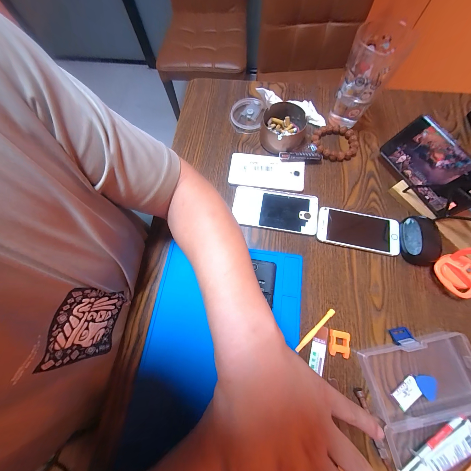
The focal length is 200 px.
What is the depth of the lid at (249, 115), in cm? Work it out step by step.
Opposite edges: (248, 97), (248, 132)
Real span across the view ≈ 7.5 cm
Span in the image = 132 − 97 = 35 px
Depth = focal length × real span / span in the image = 200 × 7.5 / 35 = 42.9 cm
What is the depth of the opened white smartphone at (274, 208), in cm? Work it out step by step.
Opposite edges: (232, 204), (317, 216)
Real span across the view ≈ 15.7 cm
Span in the image = √((317 − 232)² + (216 − 204)²) = 86 px
Depth = focal length × real span / span in the image = 200 × 15.7 / 86 = 36.5 cm
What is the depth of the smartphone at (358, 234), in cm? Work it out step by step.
Opposite edges: (317, 224), (399, 240)
Real span across the view ≈ 14.6 cm
Span in the image = √((399 − 317)² + (240 − 224)²) = 84 px
Depth = focal length × real span / span in the image = 200 × 14.6 / 84 = 34.8 cm
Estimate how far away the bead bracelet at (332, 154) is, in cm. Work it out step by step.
Opposite edges: (311, 143), (358, 143)
Real span across the view ≈ 9.4 cm
Span in the image = 358 − 311 = 47 px
Depth = focal length × real span / span in the image = 200 × 9.4 / 47 = 40.0 cm
